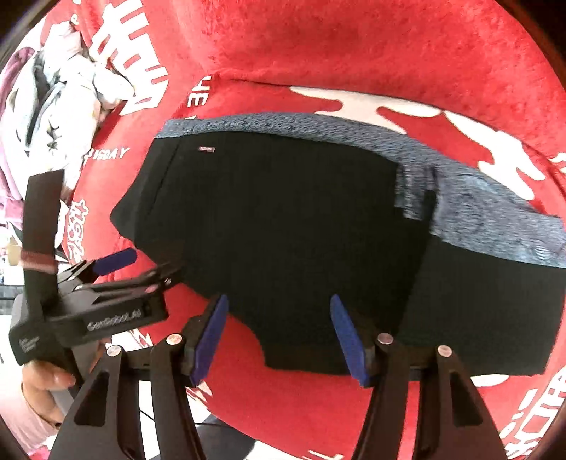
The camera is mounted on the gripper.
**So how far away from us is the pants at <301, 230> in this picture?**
18.5 centimeters

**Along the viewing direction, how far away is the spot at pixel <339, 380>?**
16.0 centimeters

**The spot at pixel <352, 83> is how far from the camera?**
19.2 centimeters

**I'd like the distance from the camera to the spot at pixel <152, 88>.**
34.7 centimeters

